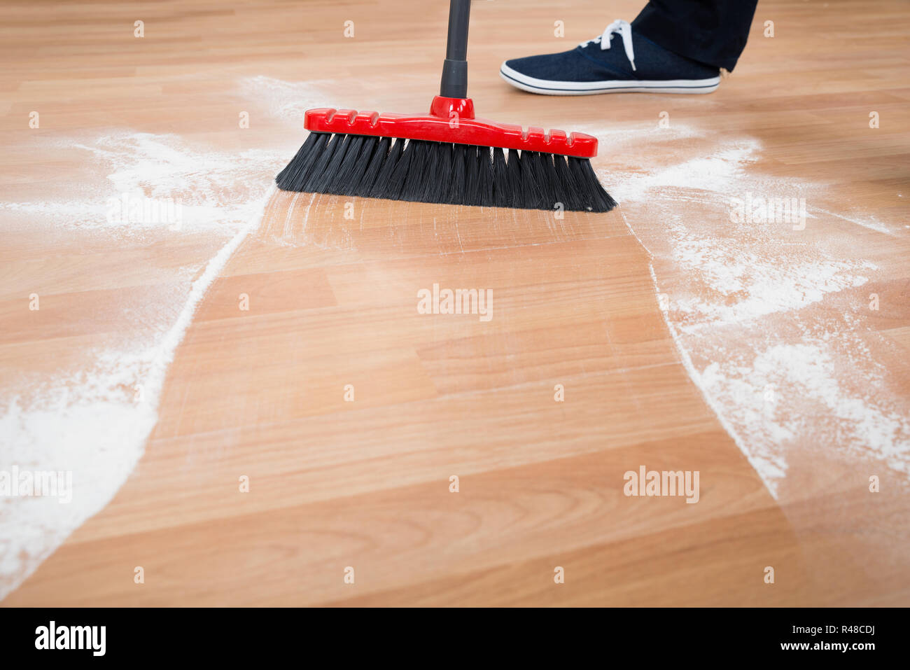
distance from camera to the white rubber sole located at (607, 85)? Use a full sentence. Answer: The estimated depth of the white rubber sole located at (607, 85) from the camera is 148.8 centimetres.
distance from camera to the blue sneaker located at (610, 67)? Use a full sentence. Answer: The estimated depth of the blue sneaker located at (610, 67) from the camera is 148.5 centimetres.
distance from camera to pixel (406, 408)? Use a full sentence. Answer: The estimated depth of pixel (406, 408) from the camera is 91.5 centimetres.
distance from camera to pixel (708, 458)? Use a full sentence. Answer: The estimated depth of pixel (708, 458) from the camera is 89.6 centimetres.
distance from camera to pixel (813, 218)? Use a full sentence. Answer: The estimated depth of pixel (813, 218) from the camera is 116.3 centimetres.
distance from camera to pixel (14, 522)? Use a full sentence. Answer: The estimated depth of pixel (14, 522) from the camera is 84.1 centimetres.
